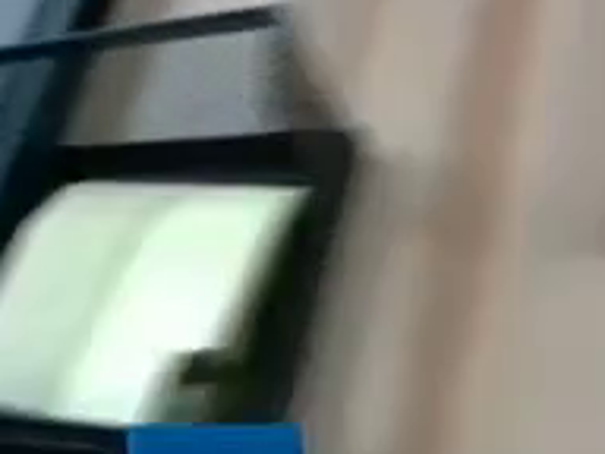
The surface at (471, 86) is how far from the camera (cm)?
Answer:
approx. 28.2 cm
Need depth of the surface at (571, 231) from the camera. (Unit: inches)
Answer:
approx. 9.7 in
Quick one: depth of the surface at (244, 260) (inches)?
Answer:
approx. 10.2 in
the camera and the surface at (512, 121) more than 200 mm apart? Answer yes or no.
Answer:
yes
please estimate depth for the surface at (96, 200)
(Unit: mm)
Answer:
approx. 300 mm
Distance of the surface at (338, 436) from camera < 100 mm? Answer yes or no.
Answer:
no
